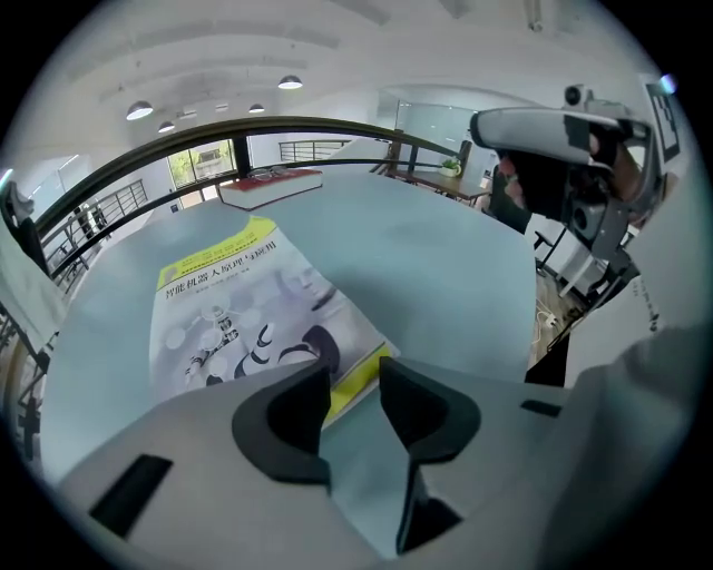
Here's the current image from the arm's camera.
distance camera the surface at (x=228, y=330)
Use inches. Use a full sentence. The z-distance from the camera to the surface at (x=228, y=330) is 4.7 inches.
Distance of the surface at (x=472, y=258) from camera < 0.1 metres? Nope.
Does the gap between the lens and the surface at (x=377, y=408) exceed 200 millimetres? Nope.
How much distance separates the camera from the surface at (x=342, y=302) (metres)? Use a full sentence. In this image, the depth of the surface at (x=342, y=302) is roughly 0.150 metres.
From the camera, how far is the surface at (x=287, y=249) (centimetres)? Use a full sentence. The estimated depth of the surface at (x=287, y=249) from the camera is 20.0 centimetres.
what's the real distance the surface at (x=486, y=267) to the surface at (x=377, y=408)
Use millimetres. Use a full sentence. The surface at (x=486, y=267) and the surface at (x=377, y=408) sit about 260 millimetres from each other.
